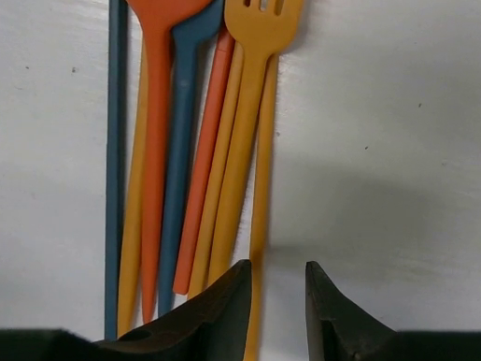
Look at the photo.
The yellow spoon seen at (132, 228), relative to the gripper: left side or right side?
left

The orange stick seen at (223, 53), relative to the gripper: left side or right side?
left

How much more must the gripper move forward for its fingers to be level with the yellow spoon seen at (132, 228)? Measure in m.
0.014 meters

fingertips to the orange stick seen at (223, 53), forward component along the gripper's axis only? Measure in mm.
40 millimeters

